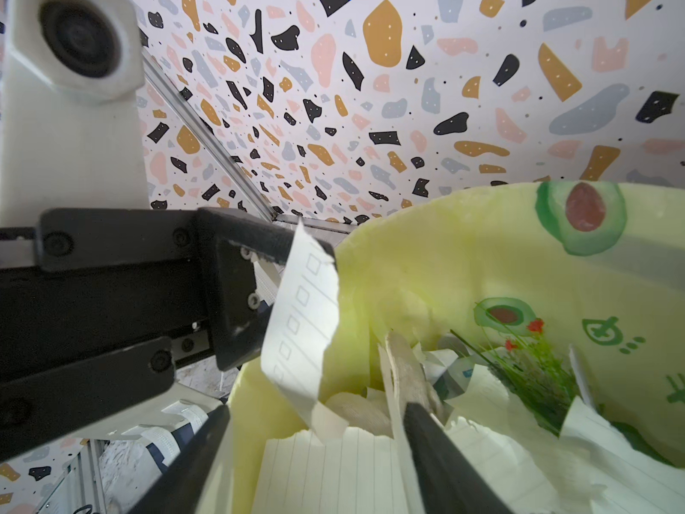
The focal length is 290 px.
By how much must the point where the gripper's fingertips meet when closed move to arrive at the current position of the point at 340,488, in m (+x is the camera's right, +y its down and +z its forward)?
(0.005, 0.073, 0.070)

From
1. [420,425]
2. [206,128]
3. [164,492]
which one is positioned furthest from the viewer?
[206,128]

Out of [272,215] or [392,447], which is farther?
[272,215]

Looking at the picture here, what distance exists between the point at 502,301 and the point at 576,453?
3.47 inches

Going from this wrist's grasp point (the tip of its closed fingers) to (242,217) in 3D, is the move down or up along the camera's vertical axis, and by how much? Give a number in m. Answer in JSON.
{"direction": "up", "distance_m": 0.063}

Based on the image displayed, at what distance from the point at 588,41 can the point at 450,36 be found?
11.9 cm

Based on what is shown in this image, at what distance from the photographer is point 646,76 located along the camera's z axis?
268mm

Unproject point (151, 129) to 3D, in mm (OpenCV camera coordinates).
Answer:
(-474, -295, 671)

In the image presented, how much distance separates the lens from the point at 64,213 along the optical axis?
7.8 cm

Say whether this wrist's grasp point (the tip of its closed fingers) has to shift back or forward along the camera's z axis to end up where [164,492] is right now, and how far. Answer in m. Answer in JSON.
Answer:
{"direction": "back", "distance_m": 0.037}

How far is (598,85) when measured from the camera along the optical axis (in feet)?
0.948

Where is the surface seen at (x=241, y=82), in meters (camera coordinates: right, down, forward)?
(-0.198, -0.316, 0.542)

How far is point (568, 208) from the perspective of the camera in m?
0.151

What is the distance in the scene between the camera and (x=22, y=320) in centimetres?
7.4

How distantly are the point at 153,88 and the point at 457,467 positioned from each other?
0.872m

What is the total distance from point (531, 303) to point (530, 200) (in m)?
0.073

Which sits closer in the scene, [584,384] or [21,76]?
[21,76]

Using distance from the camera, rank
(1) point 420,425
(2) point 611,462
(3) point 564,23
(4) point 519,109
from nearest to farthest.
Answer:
(1) point 420,425, (2) point 611,462, (3) point 564,23, (4) point 519,109

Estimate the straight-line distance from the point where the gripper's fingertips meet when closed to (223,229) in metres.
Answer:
0.071

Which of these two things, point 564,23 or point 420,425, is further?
point 564,23

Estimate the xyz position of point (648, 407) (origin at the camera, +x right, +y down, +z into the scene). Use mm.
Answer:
(161, 74, 167)

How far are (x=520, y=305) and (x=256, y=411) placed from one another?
0.188 metres

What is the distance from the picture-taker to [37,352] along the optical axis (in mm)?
76

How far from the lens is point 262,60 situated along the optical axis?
474 mm

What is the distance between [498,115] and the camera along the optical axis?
0.355m

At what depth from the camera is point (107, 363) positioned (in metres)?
0.085

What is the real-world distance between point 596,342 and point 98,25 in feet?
0.862
